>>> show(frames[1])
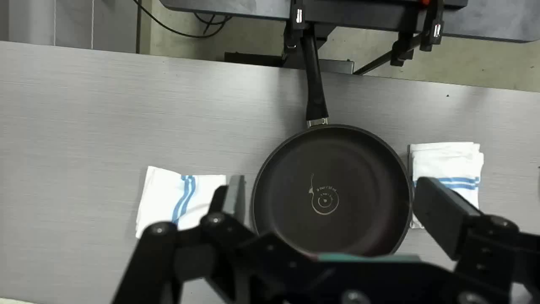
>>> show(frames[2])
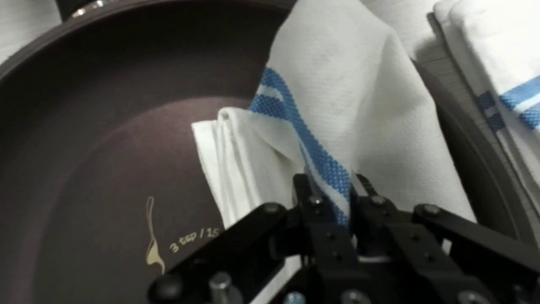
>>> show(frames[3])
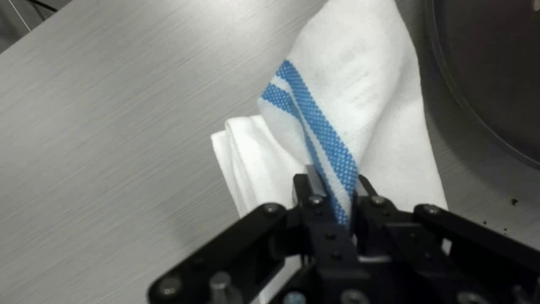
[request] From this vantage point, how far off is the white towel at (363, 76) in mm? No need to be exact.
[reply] Roughly 151 millimetres
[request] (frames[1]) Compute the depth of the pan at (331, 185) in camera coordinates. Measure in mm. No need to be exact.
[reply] Roughly 634 millimetres
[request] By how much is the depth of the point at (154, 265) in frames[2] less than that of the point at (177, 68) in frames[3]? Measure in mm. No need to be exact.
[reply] 117 millimetres
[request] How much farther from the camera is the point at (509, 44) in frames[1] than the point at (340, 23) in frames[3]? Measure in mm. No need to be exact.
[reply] 1268 millimetres
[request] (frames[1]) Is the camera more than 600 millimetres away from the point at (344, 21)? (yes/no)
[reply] No
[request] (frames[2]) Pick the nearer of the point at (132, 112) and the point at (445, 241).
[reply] The point at (445, 241)
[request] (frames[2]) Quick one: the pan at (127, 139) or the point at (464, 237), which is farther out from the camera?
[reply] The pan at (127, 139)
